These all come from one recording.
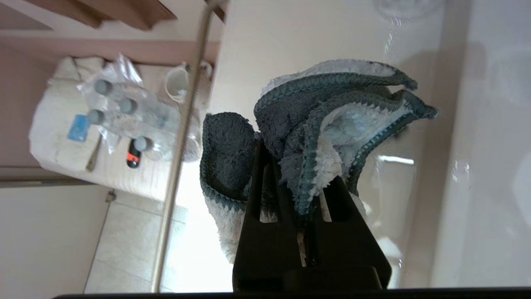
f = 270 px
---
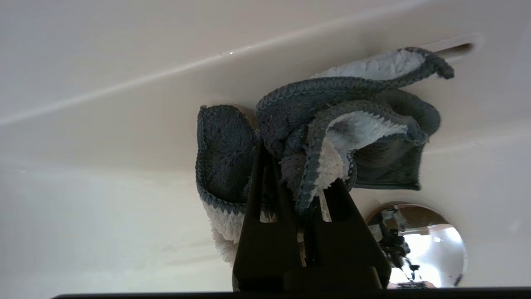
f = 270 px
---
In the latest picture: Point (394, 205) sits 9 inches from the camera.
